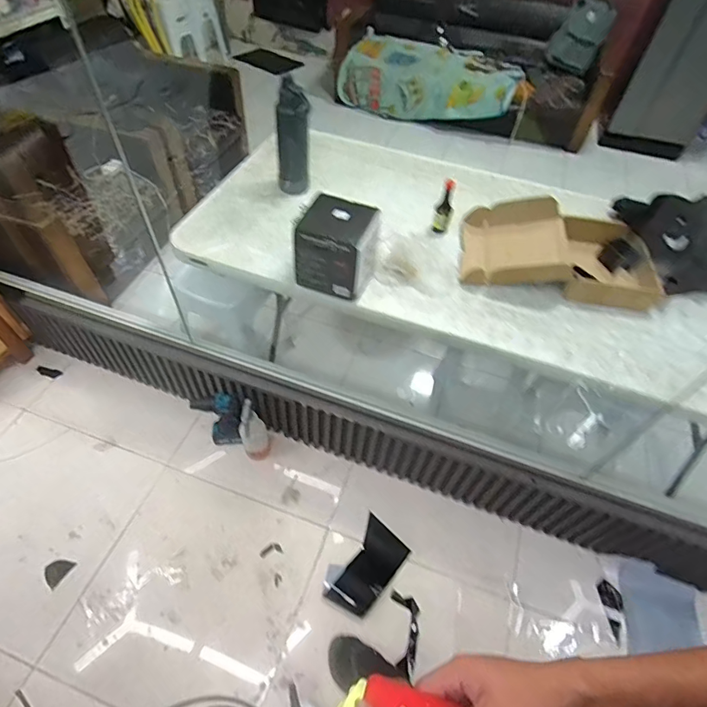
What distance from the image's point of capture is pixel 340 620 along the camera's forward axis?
1247mm

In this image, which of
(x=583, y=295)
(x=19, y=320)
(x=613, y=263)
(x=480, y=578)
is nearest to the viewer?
(x=583, y=295)

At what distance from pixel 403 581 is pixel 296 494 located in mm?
432

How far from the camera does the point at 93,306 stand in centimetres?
149.5

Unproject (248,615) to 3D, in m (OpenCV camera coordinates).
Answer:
(-0.305, 0.756, 1.249)

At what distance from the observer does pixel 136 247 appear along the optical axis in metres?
1.937

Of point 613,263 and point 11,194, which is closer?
point 613,263

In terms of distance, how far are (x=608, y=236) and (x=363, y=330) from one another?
95.5 centimetres

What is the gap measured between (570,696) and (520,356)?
71.2 cm

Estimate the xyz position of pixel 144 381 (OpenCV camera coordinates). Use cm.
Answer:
(-79.3, 10.6, 164.0)

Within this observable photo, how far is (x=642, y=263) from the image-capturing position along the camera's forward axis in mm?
1151

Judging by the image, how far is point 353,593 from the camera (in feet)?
4.253

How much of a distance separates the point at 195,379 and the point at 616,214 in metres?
1.429

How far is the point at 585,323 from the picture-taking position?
1.036m

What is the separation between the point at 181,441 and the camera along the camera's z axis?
1529 mm

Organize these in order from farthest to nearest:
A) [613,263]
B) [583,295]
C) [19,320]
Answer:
1. [19,320]
2. [613,263]
3. [583,295]

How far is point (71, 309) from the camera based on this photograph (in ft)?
4.858

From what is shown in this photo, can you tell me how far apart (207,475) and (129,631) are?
465 millimetres

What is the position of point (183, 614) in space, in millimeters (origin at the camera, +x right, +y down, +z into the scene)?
(-487, 746, 1239)

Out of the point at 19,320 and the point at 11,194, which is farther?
the point at 19,320

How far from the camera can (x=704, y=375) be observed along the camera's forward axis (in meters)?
0.940

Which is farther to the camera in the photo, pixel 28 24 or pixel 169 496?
pixel 28 24

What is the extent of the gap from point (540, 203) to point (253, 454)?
1184mm
